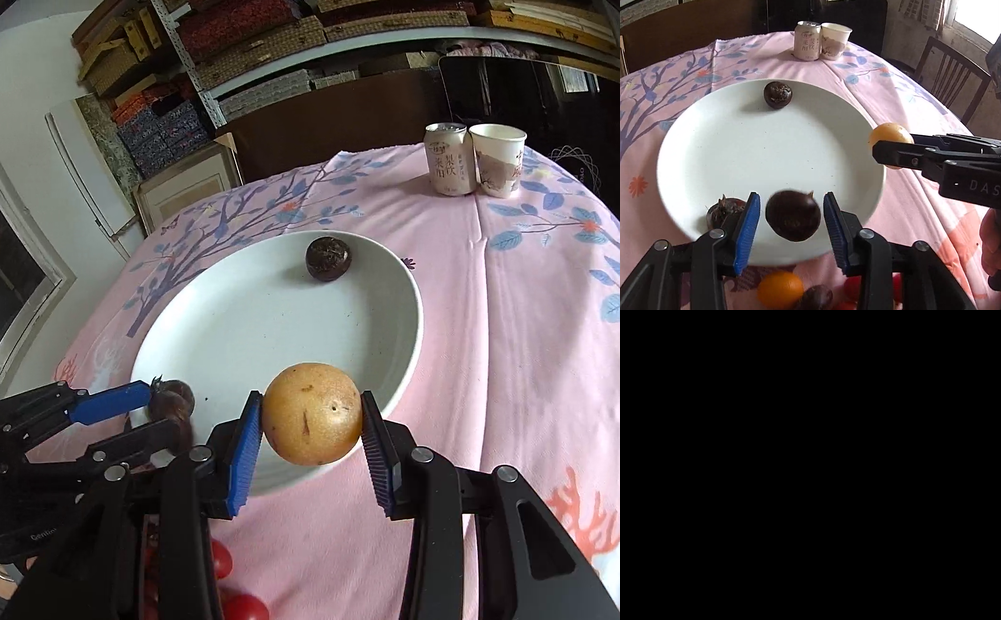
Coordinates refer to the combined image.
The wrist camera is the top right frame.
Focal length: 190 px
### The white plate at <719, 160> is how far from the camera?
20.5 centimeters

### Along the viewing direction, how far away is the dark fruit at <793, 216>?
10.7 centimeters

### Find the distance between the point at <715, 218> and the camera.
13.5 centimeters

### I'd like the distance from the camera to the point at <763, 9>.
83.7 centimeters

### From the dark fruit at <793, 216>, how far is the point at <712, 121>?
19.3 centimeters

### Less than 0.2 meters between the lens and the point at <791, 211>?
yes

